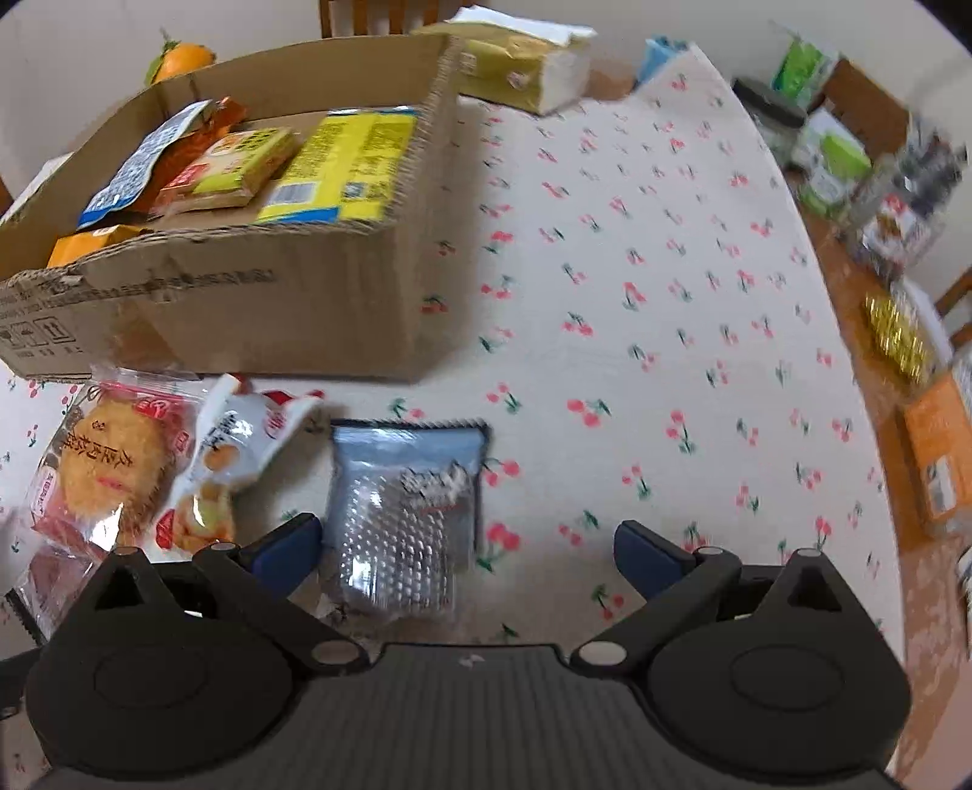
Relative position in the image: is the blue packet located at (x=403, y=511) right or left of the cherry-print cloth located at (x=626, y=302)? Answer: Left
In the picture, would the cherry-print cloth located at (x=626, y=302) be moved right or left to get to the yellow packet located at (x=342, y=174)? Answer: Left
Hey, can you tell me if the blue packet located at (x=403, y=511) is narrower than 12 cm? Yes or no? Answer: Yes
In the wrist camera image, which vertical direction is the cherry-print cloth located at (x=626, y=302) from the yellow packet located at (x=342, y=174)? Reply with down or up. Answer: Down
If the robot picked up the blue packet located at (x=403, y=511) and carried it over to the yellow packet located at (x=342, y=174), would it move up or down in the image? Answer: Up
